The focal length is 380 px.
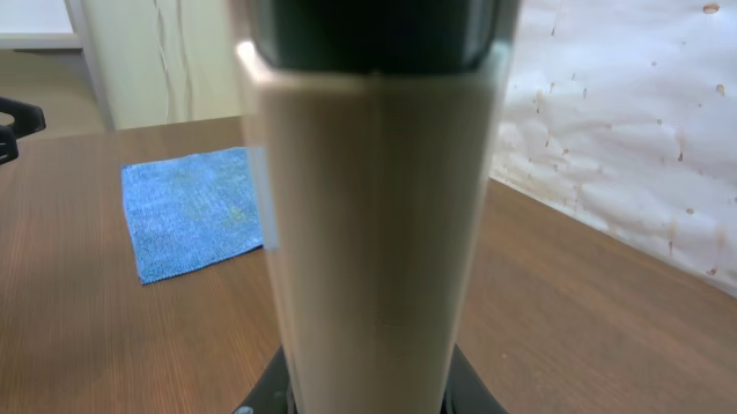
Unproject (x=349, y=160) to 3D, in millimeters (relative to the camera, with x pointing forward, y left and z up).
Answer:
(45, 2, 5)

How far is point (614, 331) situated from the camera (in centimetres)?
32.7

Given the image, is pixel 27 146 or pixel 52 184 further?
pixel 27 146

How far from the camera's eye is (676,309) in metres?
0.355

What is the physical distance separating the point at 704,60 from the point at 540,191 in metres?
0.223

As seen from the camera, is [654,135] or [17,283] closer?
[17,283]

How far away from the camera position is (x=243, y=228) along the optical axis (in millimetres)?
435

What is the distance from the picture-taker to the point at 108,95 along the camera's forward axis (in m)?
1.275

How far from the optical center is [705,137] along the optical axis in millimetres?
374

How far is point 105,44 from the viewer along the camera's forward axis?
3.975 feet

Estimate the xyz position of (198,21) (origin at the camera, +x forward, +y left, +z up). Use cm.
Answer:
(136.5, 61.6, 67.4)

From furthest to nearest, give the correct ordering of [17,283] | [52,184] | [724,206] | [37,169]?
1. [37,169]
2. [52,184]
3. [724,206]
4. [17,283]

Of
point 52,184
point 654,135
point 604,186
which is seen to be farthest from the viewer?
point 52,184

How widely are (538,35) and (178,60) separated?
1317 millimetres

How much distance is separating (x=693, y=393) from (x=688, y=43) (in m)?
0.321

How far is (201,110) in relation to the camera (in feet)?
4.930

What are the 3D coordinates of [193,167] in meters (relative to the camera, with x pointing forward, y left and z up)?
(0.575, 0.266, 0.061)

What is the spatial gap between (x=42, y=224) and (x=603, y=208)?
66.6 centimetres

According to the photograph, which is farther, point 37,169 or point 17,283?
point 37,169

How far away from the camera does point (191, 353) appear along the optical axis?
0.287 m

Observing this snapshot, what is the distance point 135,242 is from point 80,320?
112mm

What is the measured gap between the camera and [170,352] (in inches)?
11.28

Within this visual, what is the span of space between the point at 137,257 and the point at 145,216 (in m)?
0.084
